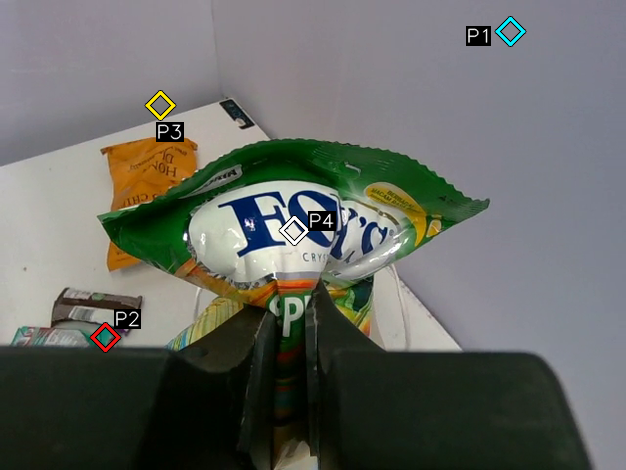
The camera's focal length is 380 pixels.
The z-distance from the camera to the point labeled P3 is 0.854 metres.
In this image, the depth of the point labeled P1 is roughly 0.343 metres.
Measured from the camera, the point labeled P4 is 0.111 metres away.
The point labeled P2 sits 0.510 metres from the camera.
